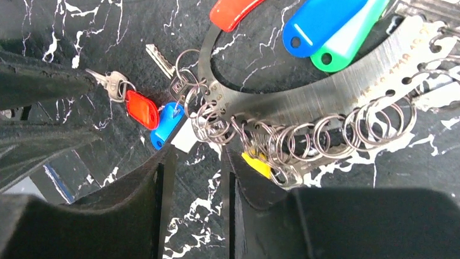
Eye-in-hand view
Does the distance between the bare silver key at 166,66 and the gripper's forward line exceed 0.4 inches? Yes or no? Yes.
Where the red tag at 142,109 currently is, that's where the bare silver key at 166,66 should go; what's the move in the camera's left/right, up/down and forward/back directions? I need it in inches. 0.8 inches to the left; 1.2 inches down; 0.5 inches forward.
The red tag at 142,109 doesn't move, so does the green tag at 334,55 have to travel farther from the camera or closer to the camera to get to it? Farther.
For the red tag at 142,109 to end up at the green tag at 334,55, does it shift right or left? Right.
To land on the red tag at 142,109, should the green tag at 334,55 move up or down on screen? Down.
